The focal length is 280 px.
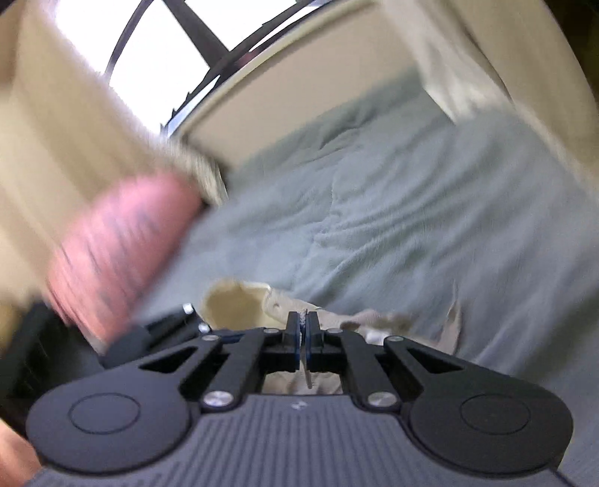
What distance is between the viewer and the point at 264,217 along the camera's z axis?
0.61 m

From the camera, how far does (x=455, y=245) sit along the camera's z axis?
0.25m

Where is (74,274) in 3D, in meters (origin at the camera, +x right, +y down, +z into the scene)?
(-0.679, 0.063, 0.638)

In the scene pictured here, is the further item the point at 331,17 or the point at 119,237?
the point at 119,237

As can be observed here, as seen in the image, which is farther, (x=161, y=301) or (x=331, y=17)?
(x=161, y=301)

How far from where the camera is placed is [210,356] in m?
0.08

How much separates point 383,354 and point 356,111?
67.3 cm

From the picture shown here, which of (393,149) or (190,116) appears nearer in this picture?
(393,149)

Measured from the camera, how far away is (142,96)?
3.048 ft

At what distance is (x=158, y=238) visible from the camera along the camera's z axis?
0.80 meters

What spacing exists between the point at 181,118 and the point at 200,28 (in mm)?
375

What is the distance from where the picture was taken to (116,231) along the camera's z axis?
2.336 feet

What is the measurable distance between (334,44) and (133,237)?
2.530ft

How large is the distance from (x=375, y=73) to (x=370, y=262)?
20.92 inches

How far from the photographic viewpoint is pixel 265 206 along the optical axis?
24.01 inches

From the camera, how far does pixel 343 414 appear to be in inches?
1.98

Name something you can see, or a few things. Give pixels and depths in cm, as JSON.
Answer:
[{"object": "blurred pink sleeve", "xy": [115, 255], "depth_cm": 67.9}]

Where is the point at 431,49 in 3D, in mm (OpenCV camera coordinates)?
(237, -368, 362)
